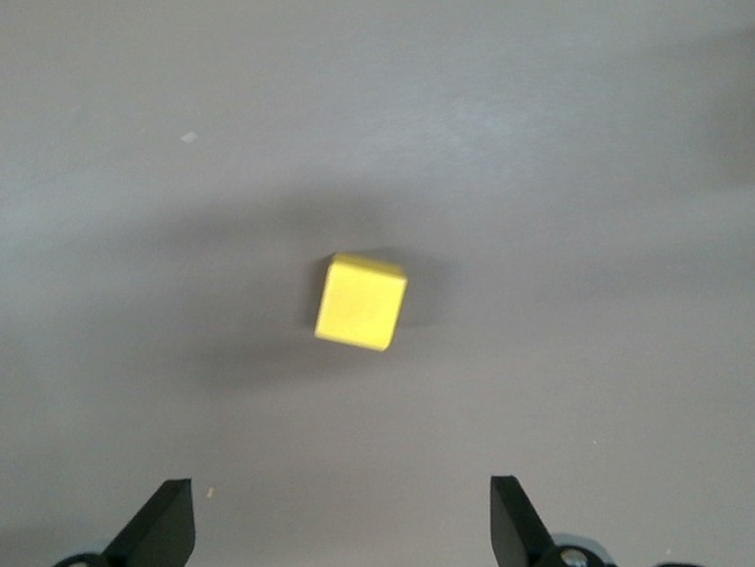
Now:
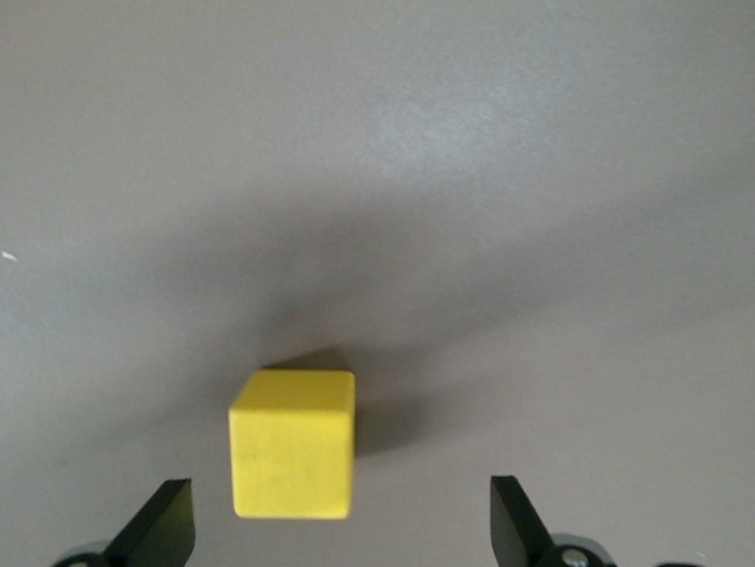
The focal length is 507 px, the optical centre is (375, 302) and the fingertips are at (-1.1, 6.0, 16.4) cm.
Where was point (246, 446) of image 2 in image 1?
[337, 288]
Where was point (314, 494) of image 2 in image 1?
[371, 327]
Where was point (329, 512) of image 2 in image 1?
[377, 343]
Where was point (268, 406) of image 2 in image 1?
[357, 265]
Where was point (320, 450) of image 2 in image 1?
[383, 299]
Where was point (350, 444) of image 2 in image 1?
[400, 302]
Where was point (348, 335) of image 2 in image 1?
[404, 241]
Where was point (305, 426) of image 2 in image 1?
[377, 282]
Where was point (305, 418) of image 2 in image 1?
[379, 277]
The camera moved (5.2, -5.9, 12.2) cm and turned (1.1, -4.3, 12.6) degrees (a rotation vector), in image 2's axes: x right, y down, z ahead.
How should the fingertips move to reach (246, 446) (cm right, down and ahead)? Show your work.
Match in image 1: (337, 288)
Lens distortion: small
Without the rotation = (337, 288) rotated by (-1.1, 4.3, -12.6) degrees = (374, 302)
Disparity in y = 302 - 446 = -144 px
Pixels from centre = 302 - 302 = 0 px
Depth = (focal length × move down - pixels from centre × move ahead) / disparity = (507 × (-5.9) - 0 × 12.2) / (-144) = (-2991.3 - 0) / (-144) = -2991.3 / (-144) = 20.8 cm
Right of the camera = (x - centre x) × depth / focal length = (246 - 375) × 20.8 / 507 = -5.3 cm
Down from the camera = (y - centre y) × depth / focal length = (446 - 302) × 20.8 / 507 = 5.9 cm
From the fingertips = (right, down, depth) - fingertips = (-5.3, 5.9, 20.8) - (-1.1, 6.0, 16.4) = (-4.2, -0.1, 4.4) cm
Between the fingers? no
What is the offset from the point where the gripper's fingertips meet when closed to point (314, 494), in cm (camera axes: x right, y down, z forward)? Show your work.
Match in image 1: (371, 327)
Lens distortion: small
Without the rotation = (371, 327) rotated by (-1.1, 4.3, -12.6) degrees = (415, 333)
Disparity in y = 333 - 494 = -161 px
Pixels from centre = 333 - 302 = 31 px
Depth = (focal length × move down - pixels from centre × move ahead) / disparity = (507 × (-5.9) - 31 × 12.2) / (-161) = (-2991.3 - 378.2) / (-161) = -3369.5 / (-161) = 20.9 cm
Right of the camera = (x - centre x) × depth / focal length = (314 - 375) × 20.9 / 507 = -2.5 cm
Down from the camera = (y - centre y) × depth / focal length = (494 - 302) × 20.9 / 507 = 7.9 cm
From the fingertips = (right, down, depth) - fingertips = (-2.5, 7.9, 20.9) - (-1.1, 6.0, 16.4) = (-1.4, 1.9, 4.5) cm
Between the fingers? no
